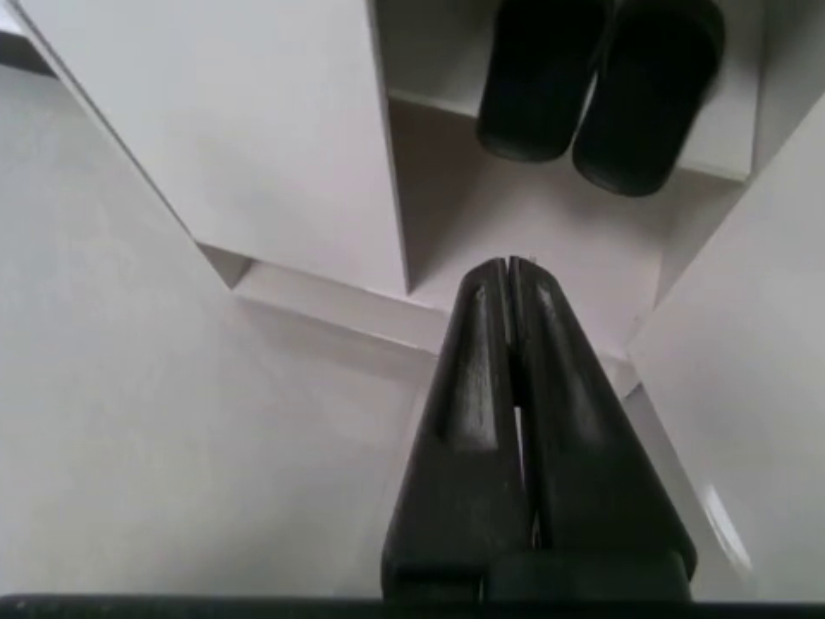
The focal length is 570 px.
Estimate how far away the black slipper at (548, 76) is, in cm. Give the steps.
Real size ≈ 8.5 cm
Edges: (491, 67), (589, 84)
Size in pixels = √((589 − 491)² + (84 − 67)²) = 99 px
Distance = focal length × real size ÷ size in pixels = 570 × 8.5 ÷ 99 = 48.9 cm
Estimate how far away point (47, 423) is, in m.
0.766
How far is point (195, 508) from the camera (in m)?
0.728
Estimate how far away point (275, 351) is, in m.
0.801
